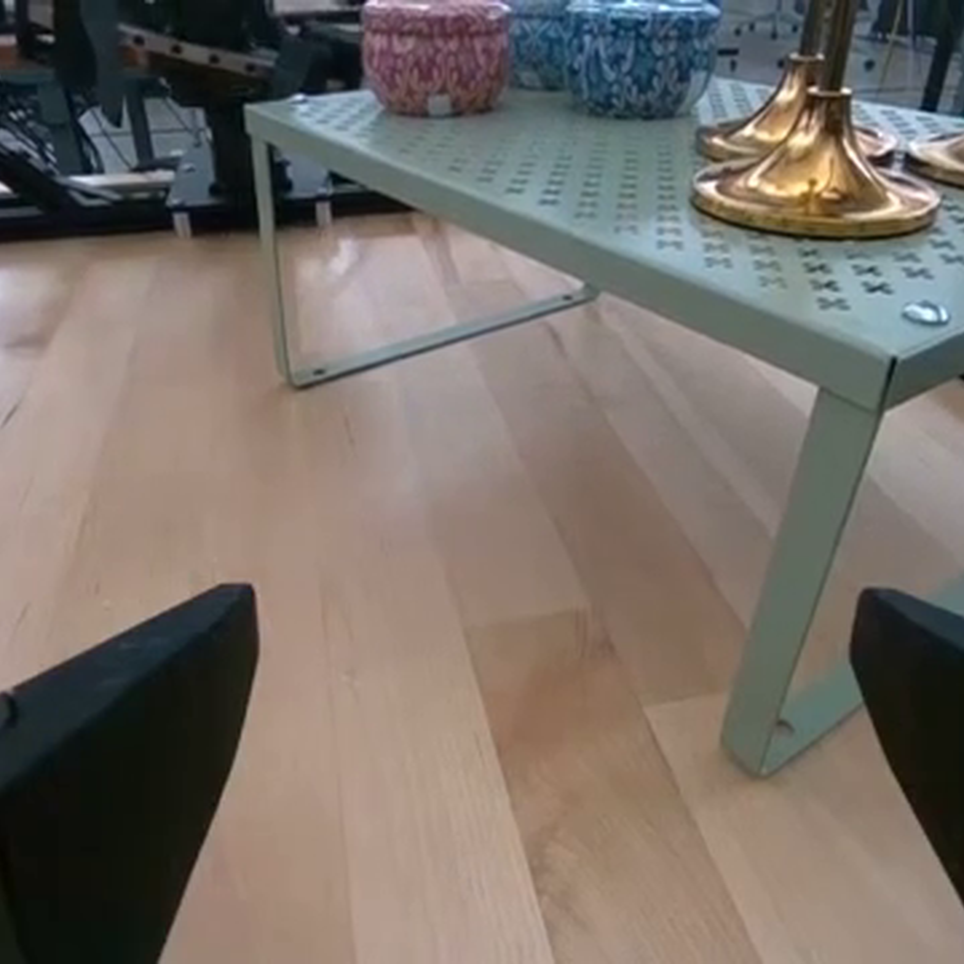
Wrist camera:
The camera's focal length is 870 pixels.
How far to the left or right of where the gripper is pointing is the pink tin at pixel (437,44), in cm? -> 3.0 cm left
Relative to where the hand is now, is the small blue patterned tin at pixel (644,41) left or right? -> right
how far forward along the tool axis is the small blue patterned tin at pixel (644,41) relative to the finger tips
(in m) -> 0.288 m
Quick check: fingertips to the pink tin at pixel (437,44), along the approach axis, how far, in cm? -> 29.3 cm
